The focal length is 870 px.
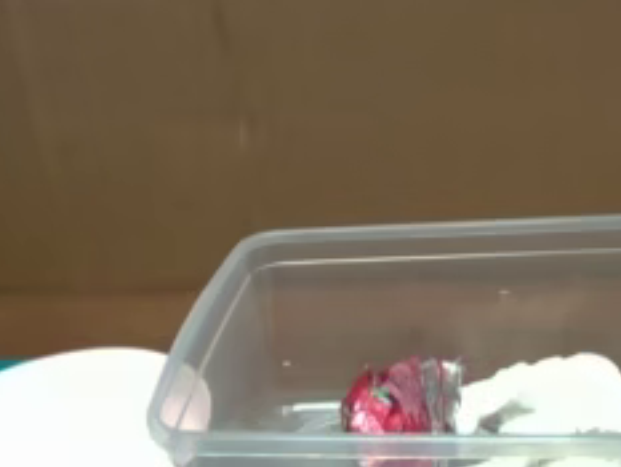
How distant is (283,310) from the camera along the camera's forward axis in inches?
17.35

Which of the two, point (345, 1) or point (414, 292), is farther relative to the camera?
point (345, 1)

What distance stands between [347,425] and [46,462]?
6.17 inches

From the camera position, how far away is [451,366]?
42.0cm

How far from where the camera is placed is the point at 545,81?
1.856 ft

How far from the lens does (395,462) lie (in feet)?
0.869

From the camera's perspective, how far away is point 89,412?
46.5cm

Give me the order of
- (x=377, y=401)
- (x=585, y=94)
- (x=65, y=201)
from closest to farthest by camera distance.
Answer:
1. (x=377, y=401)
2. (x=585, y=94)
3. (x=65, y=201)

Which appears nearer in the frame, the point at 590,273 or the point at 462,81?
the point at 590,273

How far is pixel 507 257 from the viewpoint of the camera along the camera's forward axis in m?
0.422

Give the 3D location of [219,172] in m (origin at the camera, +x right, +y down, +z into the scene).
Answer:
(-0.064, -0.042, 0.623)

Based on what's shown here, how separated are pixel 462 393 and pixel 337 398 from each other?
0.078 meters

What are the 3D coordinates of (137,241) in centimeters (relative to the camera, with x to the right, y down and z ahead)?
(-13.0, 0.7, 65.3)

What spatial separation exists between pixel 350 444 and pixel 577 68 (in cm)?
37.5

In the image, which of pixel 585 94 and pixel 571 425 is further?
pixel 585 94

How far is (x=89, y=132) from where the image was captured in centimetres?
62.7

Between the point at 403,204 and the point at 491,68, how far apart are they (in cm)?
10.9

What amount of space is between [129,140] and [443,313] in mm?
291

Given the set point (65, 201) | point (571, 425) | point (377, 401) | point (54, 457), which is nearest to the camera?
point (571, 425)

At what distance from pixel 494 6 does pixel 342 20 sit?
96 mm

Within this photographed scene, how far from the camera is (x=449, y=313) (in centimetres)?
43.6

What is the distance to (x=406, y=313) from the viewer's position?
438mm

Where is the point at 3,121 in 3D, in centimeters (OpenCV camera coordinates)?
(-22.0, -7.9, 63.4)
